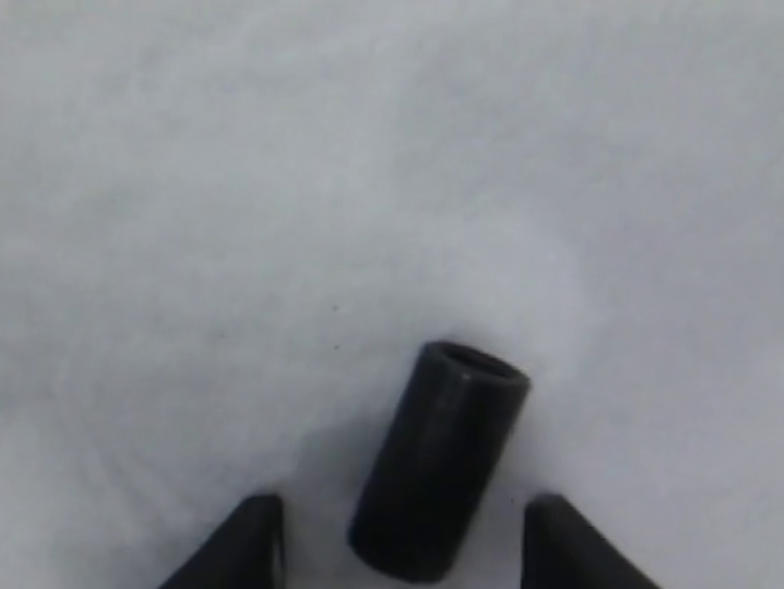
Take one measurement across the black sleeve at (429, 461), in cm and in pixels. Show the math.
Actual size ≈ 1.8 cm
Opposite edges: (383, 442), (486, 485)
Size in pixels = √((486 - 383)² + (485 - 442)²) = 112 px
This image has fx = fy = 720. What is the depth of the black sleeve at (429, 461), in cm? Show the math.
Distance = focal length × actual size / size in pixels = 720 × 1.8 / 112 = 11.6 cm
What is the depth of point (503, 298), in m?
0.127
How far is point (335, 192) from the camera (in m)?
0.116
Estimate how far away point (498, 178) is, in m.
0.120
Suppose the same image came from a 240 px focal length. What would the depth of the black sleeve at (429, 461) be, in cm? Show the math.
Distance = focal length × actual size / size in pixels = 240 × 1.8 / 112 = 3.9 cm
